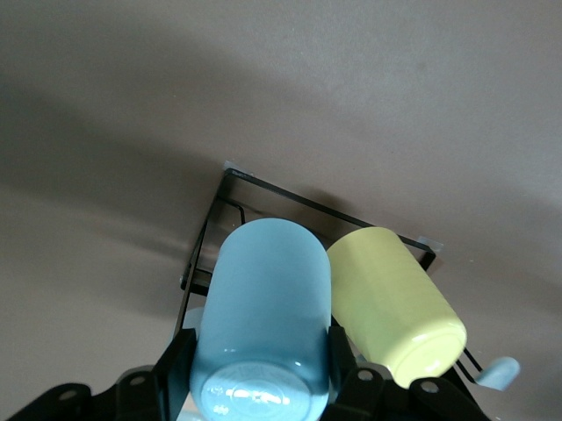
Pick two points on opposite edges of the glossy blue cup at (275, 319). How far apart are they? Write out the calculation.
Actual span ~ 5.7 cm
Edge pixels: (201, 319), (330, 320)
Span in pixels = sqrt((330 - 201)**2 + (320 - 319)**2) = 129 px
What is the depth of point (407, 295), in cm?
20.8
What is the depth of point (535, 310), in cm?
41.8
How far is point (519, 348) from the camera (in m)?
0.45
